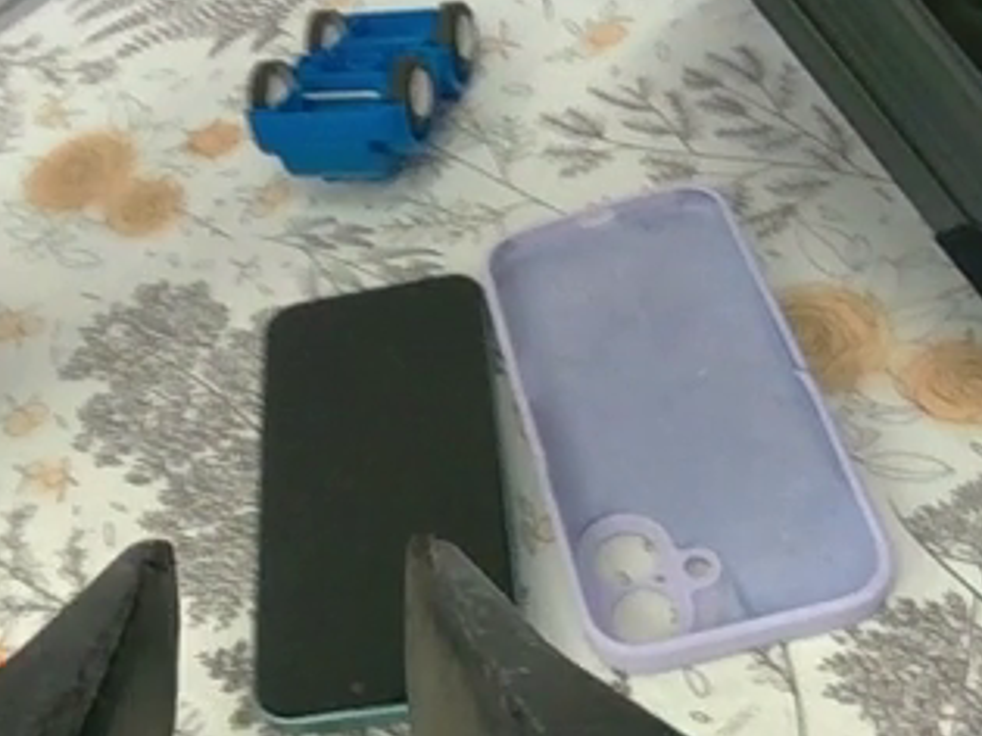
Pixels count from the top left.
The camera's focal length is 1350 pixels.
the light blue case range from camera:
34 cm.
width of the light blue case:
8 cm.
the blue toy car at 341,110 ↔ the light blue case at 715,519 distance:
18 cm.
